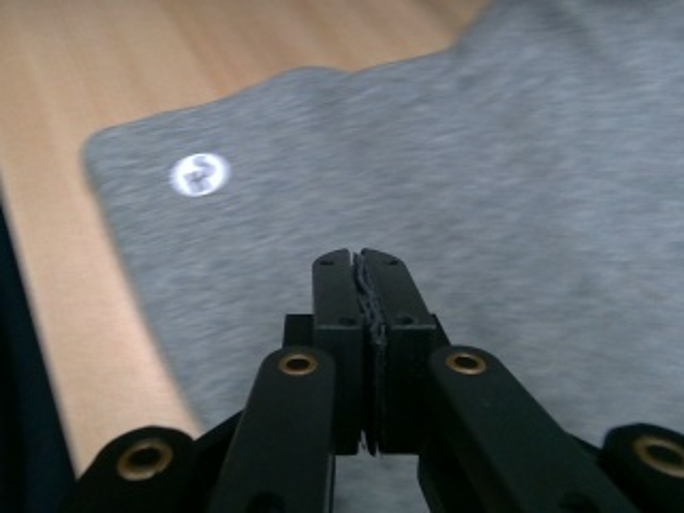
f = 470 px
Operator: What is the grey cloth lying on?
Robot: The grey cloth is lying on a light wood-coloured surface.
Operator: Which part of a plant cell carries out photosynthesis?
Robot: The chloroplast
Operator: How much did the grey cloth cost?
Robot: I can't tell the cloth's price from a photo.
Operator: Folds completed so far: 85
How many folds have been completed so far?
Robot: 85 folds
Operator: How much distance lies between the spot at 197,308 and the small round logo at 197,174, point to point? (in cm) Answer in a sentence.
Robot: The real-world distance between the spot at 197,308 and the small round logo at 197,174 is approximately 4.8 centimetres.
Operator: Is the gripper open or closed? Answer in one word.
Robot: Closed
